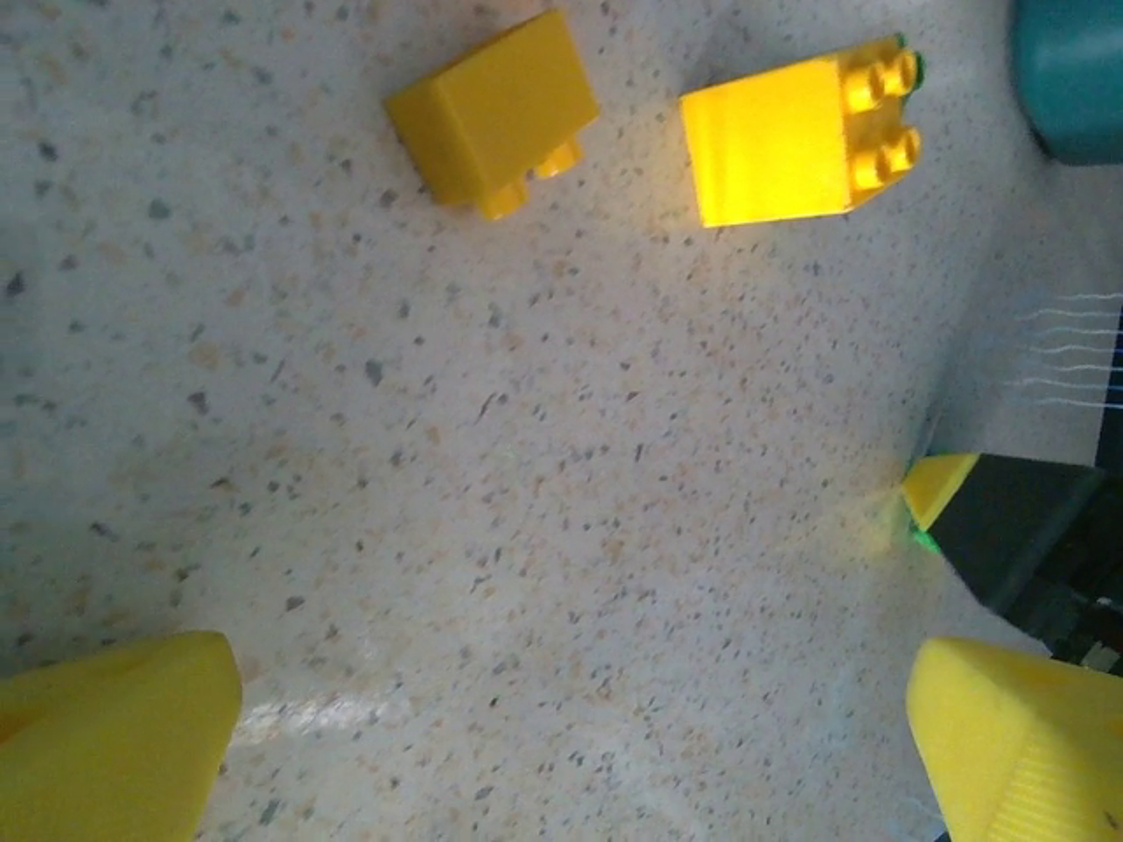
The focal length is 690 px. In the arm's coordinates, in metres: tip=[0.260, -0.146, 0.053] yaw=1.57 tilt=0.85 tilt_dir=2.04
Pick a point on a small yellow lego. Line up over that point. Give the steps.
Small yellow lego: at (497, 114)
Going straight down, the gripper lands at: (400, 587)
Offset right in the image ≈ 0.010 m
Offset up in the image ≈ 0.080 m
Image right, in the arm's axes = (cos(yaw), sin(yaw)) = (cos(1.57), sin(1.57)) = (0.001, 1.000)
Image up, in the arm's axes = (-sin(yaw), cos(yaw)) = (-1.000, 0.001)
Move = offset right * image right + offset up * image up = 0.010 * (0.001, 1.000) + 0.080 * (-1.000, 0.001) = (-0.080, 0.010) m
Goal = tip + move = (0.260, -0.146) + (-0.080, 0.010) = (0.180, -0.136) m
Length of the move = sqrt((-0.080)^2 + 0.010^2) = 0.081 m
Lined up before moving (within 0.02 m)? 0.081 >= 0.02, so no
